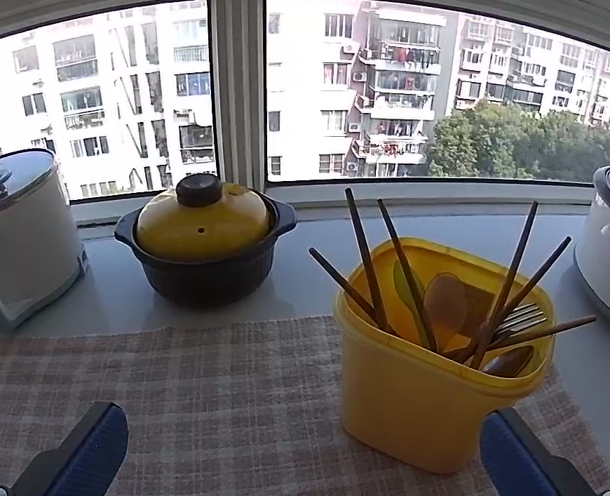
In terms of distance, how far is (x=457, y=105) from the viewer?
0.615m

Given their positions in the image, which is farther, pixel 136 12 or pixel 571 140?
pixel 571 140

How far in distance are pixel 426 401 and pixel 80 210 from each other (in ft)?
1.829

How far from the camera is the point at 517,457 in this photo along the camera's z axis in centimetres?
8.0

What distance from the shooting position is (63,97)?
51.2 centimetres

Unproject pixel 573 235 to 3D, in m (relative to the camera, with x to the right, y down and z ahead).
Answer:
(0.447, -0.030, 0.622)

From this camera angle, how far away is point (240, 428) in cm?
33.6

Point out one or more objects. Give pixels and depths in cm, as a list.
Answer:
- wooden spoon (445, 298): 31.5 cm
- metal fork (514, 319): 27.6 cm
- metal spoon (507, 362): 27.4 cm
- checked cloth (192, 405): 35.3 cm
- kettle (9, 236): 37.3 cm
- yellow-lidded clay pot (203, 243): 40.9 cm

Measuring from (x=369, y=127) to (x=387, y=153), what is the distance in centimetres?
5.4

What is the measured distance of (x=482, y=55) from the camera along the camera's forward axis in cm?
56.7

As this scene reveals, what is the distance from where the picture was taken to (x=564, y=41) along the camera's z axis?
557mm

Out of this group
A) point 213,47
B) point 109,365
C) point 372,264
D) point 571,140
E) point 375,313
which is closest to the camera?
point 375,313

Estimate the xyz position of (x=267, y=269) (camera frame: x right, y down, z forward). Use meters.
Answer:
(-0.041, 0.023, 0.471)

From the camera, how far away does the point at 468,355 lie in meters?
0.282

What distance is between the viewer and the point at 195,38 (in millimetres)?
503

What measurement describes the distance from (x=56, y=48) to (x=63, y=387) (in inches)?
17.01

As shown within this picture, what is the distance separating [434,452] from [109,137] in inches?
22.02

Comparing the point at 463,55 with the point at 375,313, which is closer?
the point at 375,313
